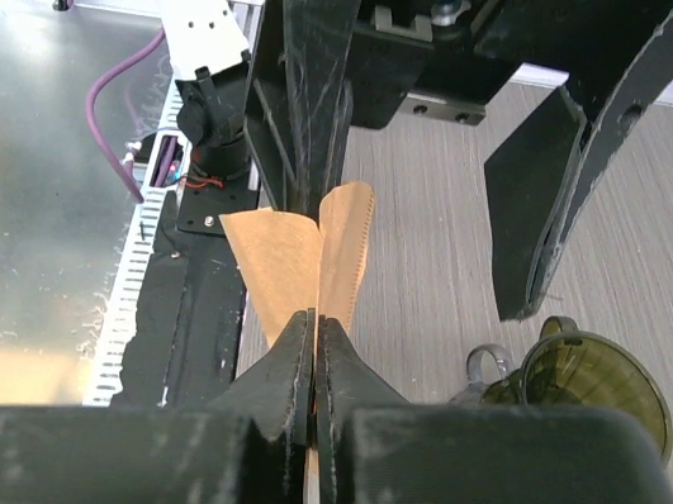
Of the two, the point at x=621, y=319 and the point at x=655, y=213, the farther is the point at x=655, y=213.
Of the two, the point at x=515, y=107 and the point at x=28, y=169, the farther is the point at x=515, y=107.
Of the two, the point at x=431, y=227 and the point at x=557, y=490, the farther is the point at x=431, y=227.
A straight line from the point at x=394, y=233 to the point at x=557, y=490 would be 0.55 m long.
The camera is separated from the point at x=394, y=233 by 0.58 m.
A straight line from the point at x=621, y=319 to the point at x=28, y=169 would be 0.69 m long.
